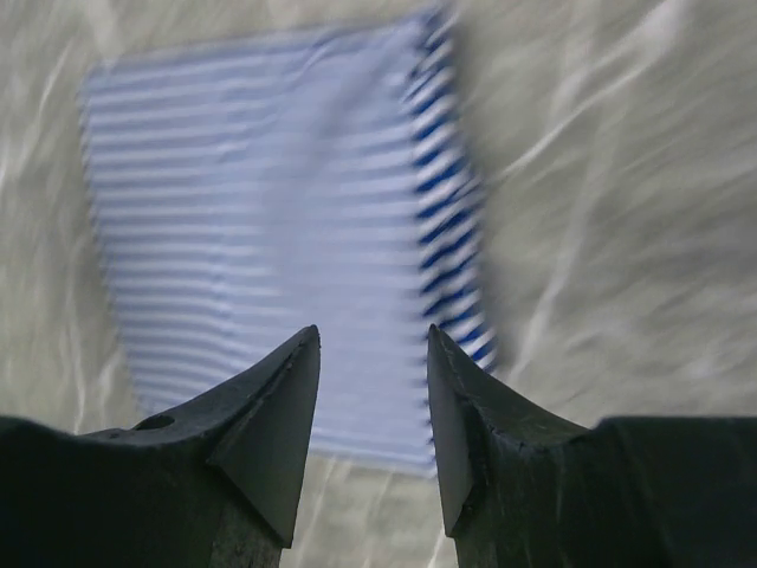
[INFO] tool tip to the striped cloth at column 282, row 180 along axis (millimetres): 111
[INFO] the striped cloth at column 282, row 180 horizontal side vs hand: left
